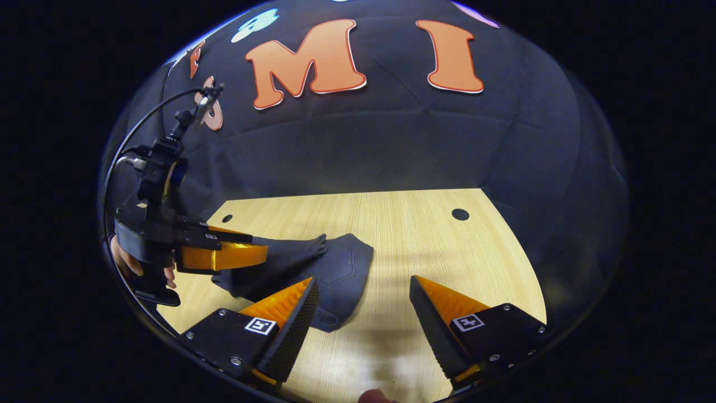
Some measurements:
(1) What distance is the point at (389, 272) from the camera at? Roughly is fine.
Solution: roughly 35 centimetres
(2) camera to the point at (425, 78) longer than camera to the point at (273, 106)? Reply YES or NO.
Solution: NO
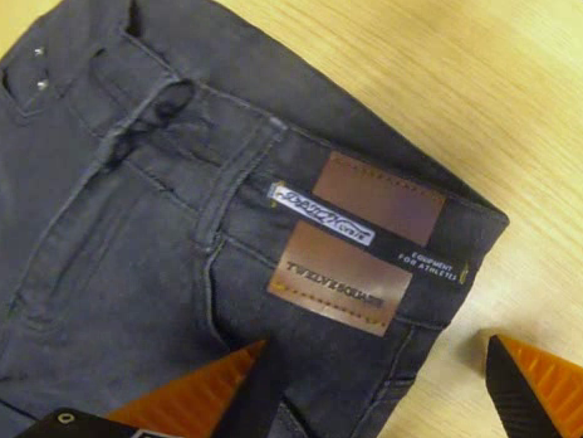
(3) What distance is the point at (142, 79) from the camera at? Roughly is fine.
Solution: roughly 20 centimetres
(4) camera to the point at (444, 249) longer than camera to the point at (62, 64)? Reply YES or NO.
Solution: NO
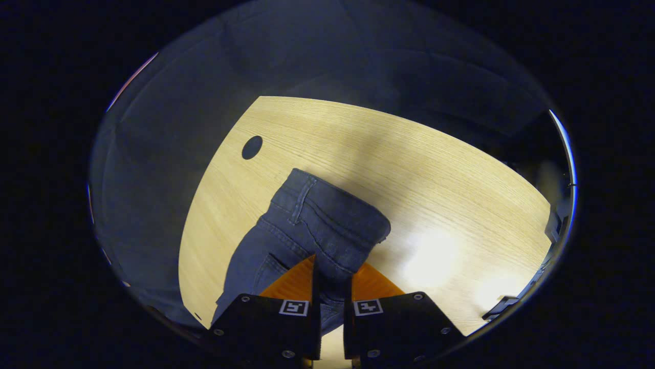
(5) What distance is the point at (223, 242) from the camera at? Roughly is fine.
Solution: roughly 25 centimetres
(6) camera to the point at (370, 136) longer than camera to the point at (232, 202)? Reply YES or NO.
Solution: NO
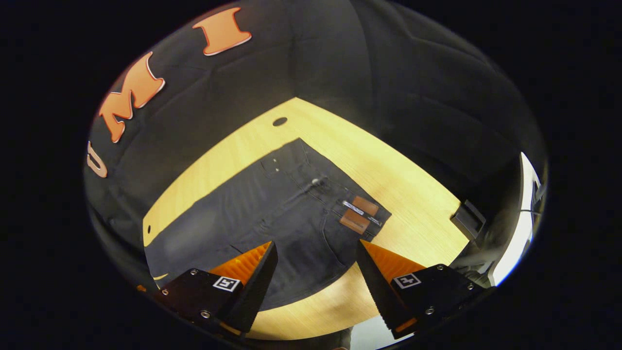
(7) What distance is the point at (245, 173) from the camera at? Roughly is fine.
Solution: roughly 39 centimetres
(8) camera to the point at (376, 121) longer than camera to the point at (208, 181)? Reply YES or NO.
Solution: YES
